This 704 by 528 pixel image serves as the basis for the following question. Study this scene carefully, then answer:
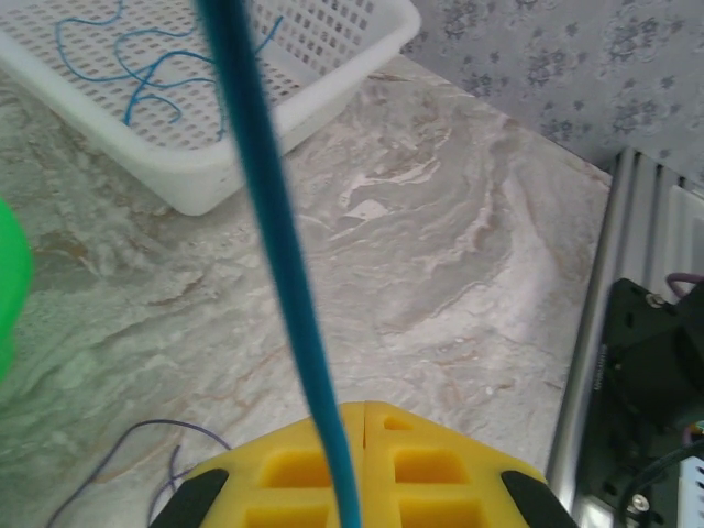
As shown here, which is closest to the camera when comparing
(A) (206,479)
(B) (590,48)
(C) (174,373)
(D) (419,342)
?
(A) (206,479)

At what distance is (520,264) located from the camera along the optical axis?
0.378 metres

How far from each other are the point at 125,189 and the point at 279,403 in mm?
193

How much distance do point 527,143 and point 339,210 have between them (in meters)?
0.246

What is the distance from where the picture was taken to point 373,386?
28.9cm

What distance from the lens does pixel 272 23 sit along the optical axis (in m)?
0.409

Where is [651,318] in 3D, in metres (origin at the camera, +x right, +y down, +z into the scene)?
(0.255, 0.046, 0.369)

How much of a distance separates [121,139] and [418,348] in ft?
0.740

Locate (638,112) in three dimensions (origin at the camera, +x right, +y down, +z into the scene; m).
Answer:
(0.322, -0.174, 0.488)

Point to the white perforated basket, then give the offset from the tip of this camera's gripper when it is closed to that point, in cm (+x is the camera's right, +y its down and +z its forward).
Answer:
(221,182), offset (-9.0, -8.9, 18.9)

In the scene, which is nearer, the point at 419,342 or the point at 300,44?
the point at 419,342

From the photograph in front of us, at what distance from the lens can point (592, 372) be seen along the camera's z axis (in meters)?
0.334

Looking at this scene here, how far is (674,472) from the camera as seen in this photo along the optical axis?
305 millimetres

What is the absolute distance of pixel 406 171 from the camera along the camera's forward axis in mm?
400

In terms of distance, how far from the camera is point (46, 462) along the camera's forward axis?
22.4 cm

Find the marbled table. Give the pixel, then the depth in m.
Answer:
(440, 243), 0.367 m

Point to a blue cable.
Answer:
(276,220)

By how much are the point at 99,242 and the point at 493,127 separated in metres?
0.392

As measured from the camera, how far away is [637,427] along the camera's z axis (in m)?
0.310

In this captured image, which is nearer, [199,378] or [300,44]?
[199,378]
